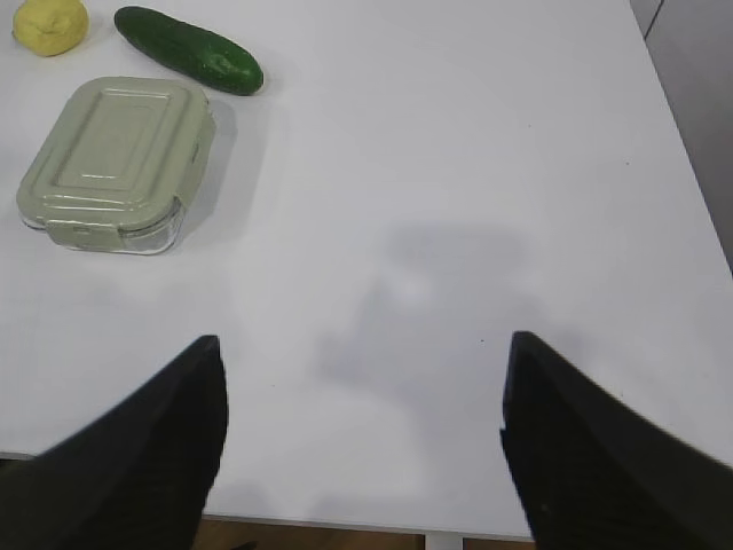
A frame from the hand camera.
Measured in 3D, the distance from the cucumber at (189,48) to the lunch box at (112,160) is 16.6 centimetres.
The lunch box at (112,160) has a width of 10.9 centimetres.
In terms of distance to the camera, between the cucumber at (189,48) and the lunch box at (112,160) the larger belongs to the cucumber.
